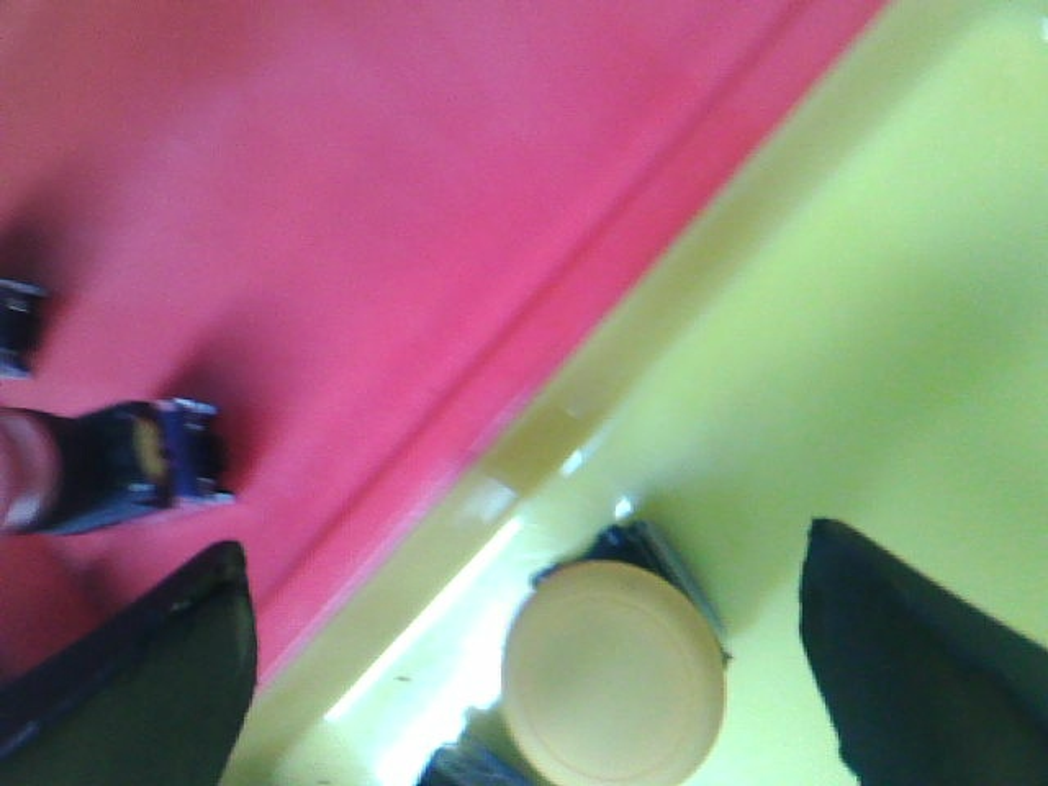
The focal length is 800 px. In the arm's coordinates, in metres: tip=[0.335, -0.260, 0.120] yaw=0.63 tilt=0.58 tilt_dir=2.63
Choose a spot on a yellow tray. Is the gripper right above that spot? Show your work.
Yellow tray: pixel (831, 352)
Where the gripper would land: (575, 581)
Gap right in the image ≈ 0.051 m
Gap up in the image ≈ 0.049 m
Image right, in the arm's axes = (cos(yaw), sin(yaw)) = (cos(0.63), sin(0.63)) = (0.808, 0.589)
Image up, in the arm's axes = (-sin(yaw), cos(yaw)) = (-0.589, 0.808)
Move = gap right · image right + gap up · image up = 0.051 · (0.808, 0.589) + 0.049 · (-0.589, 0.808) = (0.012, 0.070) m
Target = tip + move = (0.335, -0.260) + (0.012, 0.070) = (0.347, -0.190) m
Distance to move = √(0.012² + 0.070²) = 0.071 m
Lined up (within 0.02 m)? 0.071 ≥ 0.02, so no
